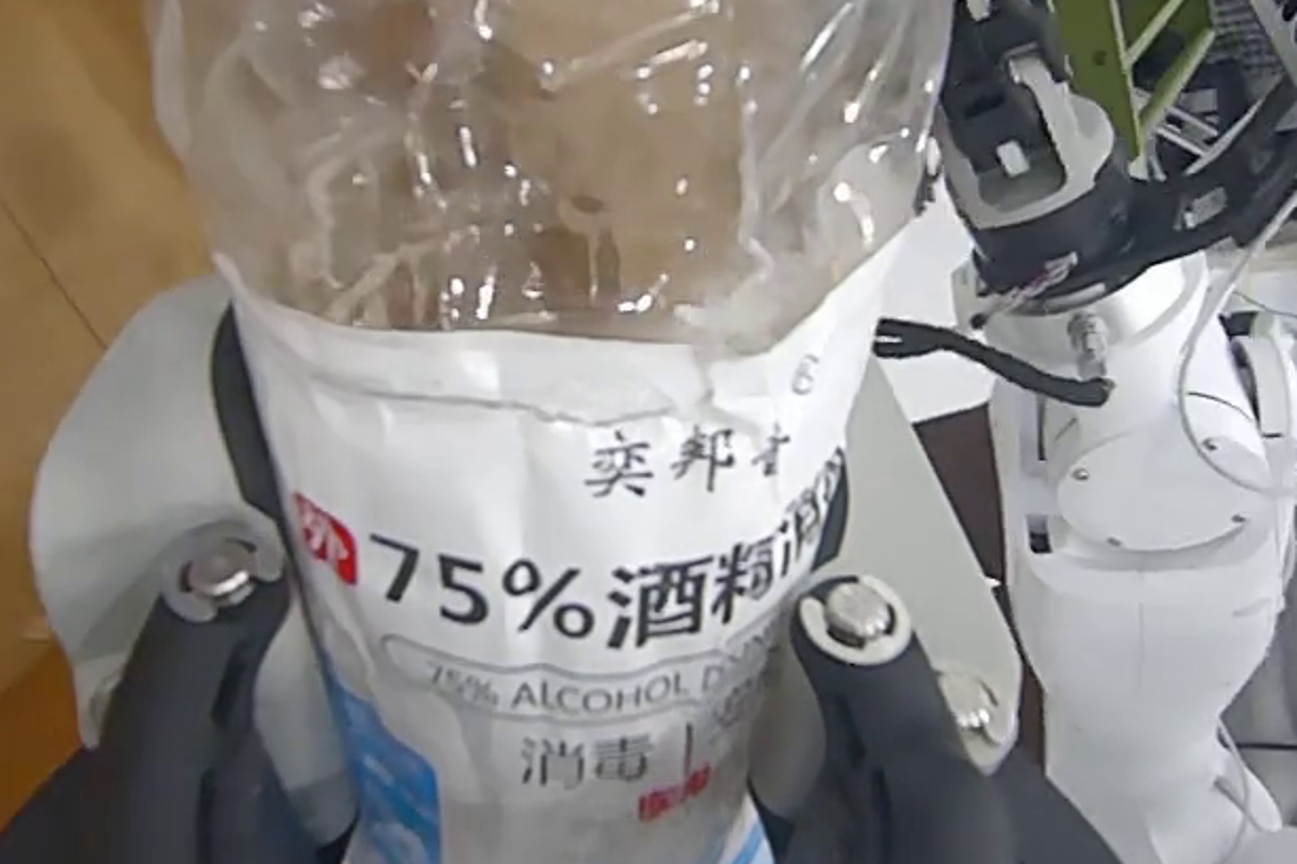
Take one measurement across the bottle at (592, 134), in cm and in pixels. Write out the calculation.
Physical size ≈ 6.0 cm
Edge pixels: (165, 134), (928, 134)
Size in pixels = 928 − 165 = 763 px
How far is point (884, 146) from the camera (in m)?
0.075
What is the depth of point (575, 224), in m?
0.069
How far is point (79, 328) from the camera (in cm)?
38.5
